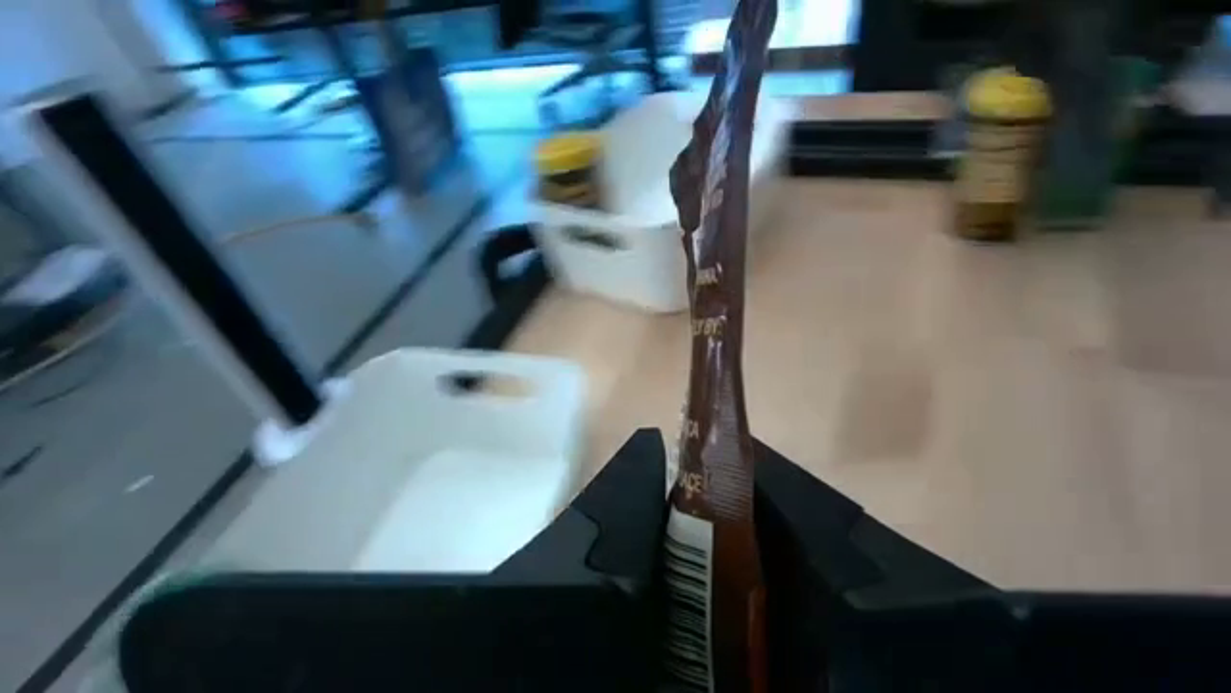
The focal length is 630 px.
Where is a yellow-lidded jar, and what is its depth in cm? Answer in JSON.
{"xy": [566, 154], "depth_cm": 42.7}
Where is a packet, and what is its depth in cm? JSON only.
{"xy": [712, 557], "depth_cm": 7.4}
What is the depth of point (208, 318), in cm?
137.1
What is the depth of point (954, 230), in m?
0.452
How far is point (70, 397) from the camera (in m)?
2.011
